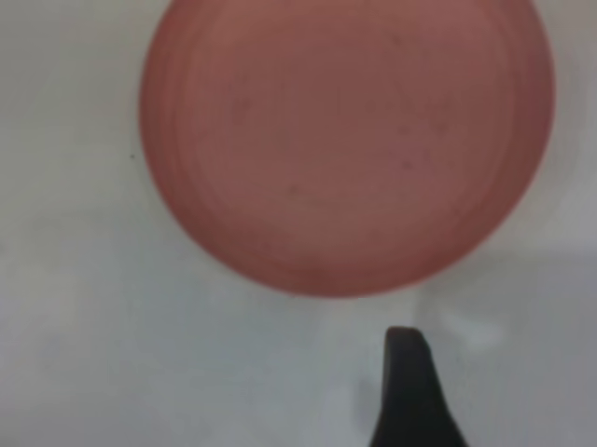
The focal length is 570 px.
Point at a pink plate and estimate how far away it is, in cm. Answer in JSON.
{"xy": [340, 144], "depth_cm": 28.8}
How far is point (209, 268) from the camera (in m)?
0.294
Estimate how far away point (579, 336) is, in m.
0.261
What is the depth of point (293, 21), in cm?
30.3
